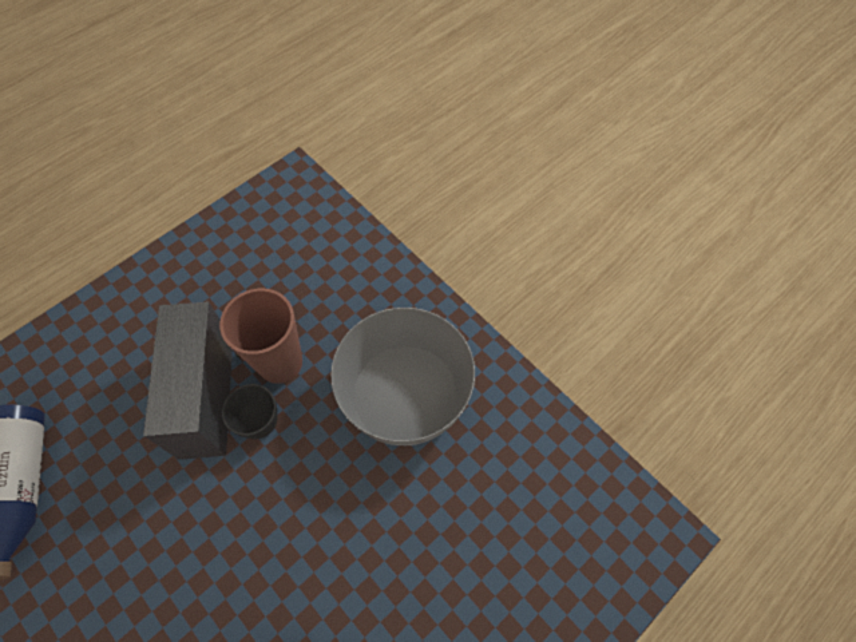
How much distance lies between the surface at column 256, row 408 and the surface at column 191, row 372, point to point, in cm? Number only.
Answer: 10
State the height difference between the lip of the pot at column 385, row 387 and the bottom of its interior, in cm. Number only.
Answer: 7
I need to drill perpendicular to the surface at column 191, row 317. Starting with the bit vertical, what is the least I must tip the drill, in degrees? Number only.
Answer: 0
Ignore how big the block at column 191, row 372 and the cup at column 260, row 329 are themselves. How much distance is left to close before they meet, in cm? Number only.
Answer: 2
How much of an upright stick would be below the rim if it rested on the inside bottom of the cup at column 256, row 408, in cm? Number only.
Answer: 4
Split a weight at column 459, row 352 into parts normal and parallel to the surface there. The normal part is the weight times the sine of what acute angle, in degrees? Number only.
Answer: 11
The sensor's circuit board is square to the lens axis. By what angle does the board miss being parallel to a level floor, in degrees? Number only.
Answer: 27
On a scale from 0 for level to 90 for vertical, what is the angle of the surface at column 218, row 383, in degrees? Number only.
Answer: 90
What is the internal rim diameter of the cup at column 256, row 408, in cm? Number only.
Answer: 5
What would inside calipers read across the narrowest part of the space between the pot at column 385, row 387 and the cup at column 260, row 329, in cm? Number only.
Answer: 4
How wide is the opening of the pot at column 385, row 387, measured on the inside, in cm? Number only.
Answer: 15
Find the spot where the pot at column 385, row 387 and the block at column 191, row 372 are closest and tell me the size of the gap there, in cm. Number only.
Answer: 13
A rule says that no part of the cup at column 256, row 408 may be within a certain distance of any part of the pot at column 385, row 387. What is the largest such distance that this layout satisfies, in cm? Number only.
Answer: 7
